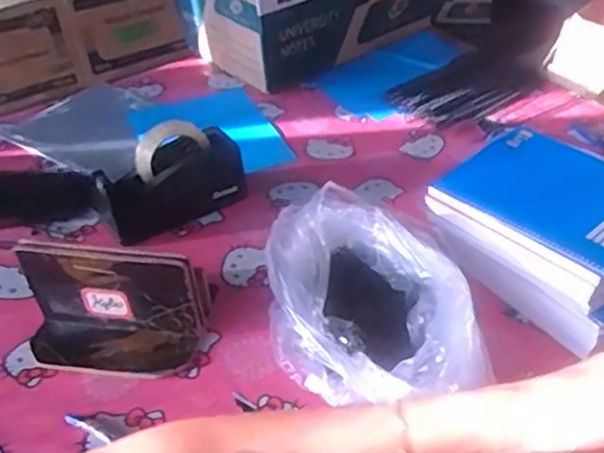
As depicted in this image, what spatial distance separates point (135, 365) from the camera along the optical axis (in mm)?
808

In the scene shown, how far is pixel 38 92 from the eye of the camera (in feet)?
8.225

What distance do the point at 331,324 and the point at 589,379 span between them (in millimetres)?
468

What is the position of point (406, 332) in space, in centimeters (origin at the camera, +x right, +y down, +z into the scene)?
(12.3, 12.6, 78.2)

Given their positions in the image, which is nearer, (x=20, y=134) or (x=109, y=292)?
(x=109, y=292)

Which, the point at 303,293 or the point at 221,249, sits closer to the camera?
the point at 303,293

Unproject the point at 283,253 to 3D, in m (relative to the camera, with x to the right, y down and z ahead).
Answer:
(-0.020, 0.036, 0.834)

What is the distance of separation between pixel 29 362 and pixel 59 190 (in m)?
0.323

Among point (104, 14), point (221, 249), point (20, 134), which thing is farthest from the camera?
point (104, 14)

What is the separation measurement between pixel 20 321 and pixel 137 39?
1.858 meters

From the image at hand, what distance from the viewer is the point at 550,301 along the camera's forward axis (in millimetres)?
780

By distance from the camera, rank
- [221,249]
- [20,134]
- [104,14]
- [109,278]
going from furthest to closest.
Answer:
1. [104,14]
2. [20,134]
3. [221,249]
4. [109,278]

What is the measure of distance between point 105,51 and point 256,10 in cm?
142.2

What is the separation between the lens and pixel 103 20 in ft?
8.172

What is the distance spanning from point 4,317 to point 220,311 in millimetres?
272

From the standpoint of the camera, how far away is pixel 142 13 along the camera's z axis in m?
2.559

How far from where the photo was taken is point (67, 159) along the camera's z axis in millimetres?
1224

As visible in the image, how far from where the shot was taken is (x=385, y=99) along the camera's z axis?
50.74 inches

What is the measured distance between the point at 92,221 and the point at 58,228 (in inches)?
1.83

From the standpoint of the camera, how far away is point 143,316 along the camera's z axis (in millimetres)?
834

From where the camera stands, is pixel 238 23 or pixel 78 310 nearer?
pixel 78 310

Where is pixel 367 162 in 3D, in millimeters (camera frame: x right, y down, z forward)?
(112, -102, 1161)

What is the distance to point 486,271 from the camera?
0.831 meters
